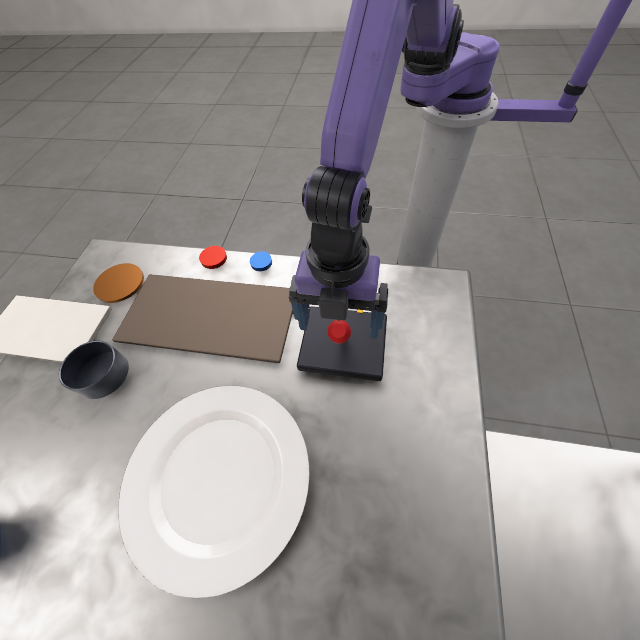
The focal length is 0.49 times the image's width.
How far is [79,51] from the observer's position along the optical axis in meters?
3.665

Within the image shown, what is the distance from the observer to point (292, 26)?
11.684ft

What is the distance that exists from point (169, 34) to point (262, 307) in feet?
15.598

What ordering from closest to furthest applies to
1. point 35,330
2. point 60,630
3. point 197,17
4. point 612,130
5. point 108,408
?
point 60,630 → point 108,408 → point 35,330 → point 612,130 → point 197,17

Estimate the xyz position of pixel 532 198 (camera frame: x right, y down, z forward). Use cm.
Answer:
(126.1, -72.1, 195.8)

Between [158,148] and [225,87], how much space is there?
1.004 metres

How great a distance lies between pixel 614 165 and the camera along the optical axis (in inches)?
81.72

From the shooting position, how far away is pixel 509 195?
6.510 feet

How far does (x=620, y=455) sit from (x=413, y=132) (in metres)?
2.340

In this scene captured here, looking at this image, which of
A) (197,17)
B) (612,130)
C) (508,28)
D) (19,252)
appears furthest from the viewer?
(197,17)

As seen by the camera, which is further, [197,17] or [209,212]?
[197,17]

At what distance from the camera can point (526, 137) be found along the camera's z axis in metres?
2.292

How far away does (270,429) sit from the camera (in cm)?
55.9

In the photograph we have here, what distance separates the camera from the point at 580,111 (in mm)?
2427

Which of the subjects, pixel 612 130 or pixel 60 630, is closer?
pixel 60 630

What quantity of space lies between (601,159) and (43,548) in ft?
10.080

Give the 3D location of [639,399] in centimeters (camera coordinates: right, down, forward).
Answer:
(126.1, 31.4, 130.3)

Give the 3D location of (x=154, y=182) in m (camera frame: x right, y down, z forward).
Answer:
(-1.137, -0.945, 2.268)

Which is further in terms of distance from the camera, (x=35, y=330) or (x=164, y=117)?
(x=164, y=117)

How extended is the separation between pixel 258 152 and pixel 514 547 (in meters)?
2.542

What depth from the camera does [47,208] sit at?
2183mm

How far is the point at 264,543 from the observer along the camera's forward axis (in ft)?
1.550

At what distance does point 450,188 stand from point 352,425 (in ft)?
2.077
